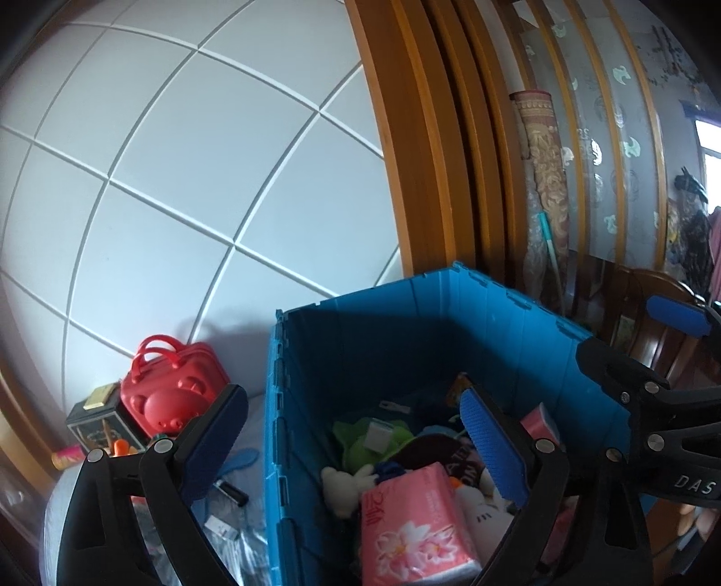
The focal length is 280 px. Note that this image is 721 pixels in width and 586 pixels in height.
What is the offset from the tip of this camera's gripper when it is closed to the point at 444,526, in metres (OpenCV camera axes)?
(0.064, 0.120, 0.014)

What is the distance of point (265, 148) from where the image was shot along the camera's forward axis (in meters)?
0.588

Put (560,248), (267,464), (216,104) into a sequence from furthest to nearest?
(560,248) → (216,104) → (267,464)

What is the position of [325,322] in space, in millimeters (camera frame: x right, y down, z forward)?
(-60, 30, 559)

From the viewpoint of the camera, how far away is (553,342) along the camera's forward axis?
319 millimetres

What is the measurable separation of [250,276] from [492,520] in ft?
2.299

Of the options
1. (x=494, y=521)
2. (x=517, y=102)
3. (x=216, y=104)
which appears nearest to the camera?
(x=494, y=521)

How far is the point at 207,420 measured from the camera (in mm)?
82

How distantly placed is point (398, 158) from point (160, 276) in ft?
2.210

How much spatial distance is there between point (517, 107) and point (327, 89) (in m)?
0.719

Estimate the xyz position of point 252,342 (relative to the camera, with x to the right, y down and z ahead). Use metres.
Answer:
(-0.289, 0.096, 0.741)

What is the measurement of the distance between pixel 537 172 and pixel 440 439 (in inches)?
40.32

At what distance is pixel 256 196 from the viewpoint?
62.3 centimetres

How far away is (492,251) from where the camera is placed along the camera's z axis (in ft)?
2.553

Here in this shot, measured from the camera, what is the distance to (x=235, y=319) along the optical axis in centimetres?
70.2

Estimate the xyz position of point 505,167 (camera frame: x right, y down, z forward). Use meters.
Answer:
(0.479, -0.447, 0.709)

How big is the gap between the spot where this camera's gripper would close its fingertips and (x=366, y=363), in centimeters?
48.4

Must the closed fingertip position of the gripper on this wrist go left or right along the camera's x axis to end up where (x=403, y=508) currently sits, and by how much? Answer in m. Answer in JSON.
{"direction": "right", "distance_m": 0.039}

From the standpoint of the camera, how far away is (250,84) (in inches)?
19.79

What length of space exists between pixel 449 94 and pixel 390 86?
0.167m

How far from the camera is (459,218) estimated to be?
2.258ft

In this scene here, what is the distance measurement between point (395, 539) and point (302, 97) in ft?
2.798

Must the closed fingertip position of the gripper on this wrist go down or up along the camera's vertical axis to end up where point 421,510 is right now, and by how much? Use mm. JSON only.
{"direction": "down", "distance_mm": 122}

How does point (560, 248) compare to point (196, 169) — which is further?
point (560, 248)

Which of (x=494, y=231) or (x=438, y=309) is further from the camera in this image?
(x=494, y=231)

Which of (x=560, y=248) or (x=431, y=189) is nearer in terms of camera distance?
(x=431, y=189)

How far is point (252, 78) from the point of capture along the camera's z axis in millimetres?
498
